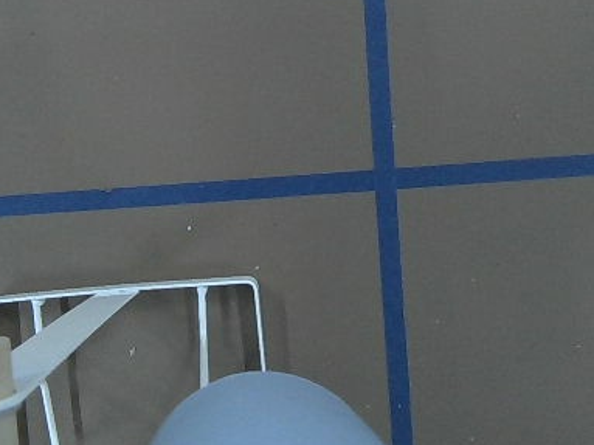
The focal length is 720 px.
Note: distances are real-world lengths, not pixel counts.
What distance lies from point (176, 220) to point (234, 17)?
0.332 ft

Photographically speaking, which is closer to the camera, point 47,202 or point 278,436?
point 278,436

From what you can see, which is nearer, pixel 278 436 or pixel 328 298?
pixel 278 436

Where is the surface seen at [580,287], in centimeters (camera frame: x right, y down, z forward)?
(13.4, 3.1, 35.1)

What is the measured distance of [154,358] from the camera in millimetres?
348

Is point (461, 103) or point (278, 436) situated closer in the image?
point (278, 436)

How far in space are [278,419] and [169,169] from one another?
7.90 inches

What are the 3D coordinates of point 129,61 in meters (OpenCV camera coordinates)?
(-0.080, -0.078, 0.340)

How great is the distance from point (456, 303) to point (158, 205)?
15.0cm

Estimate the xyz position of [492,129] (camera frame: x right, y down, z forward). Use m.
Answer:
(0.092, -0.044, 0.345)

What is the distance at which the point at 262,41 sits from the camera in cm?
34.0

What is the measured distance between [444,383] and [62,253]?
195 millimetres

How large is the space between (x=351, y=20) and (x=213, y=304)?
0.150 meters

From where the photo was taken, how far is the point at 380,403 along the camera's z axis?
0.353 m

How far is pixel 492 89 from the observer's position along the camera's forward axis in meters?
0.344

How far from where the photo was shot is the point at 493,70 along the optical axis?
0.343 meters

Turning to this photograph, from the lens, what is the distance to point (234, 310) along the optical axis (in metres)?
0.346

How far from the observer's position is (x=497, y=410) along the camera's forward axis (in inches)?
13.93

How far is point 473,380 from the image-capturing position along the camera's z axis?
35.3cm

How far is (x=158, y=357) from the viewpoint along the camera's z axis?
348mm

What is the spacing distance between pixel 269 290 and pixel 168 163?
0.078m
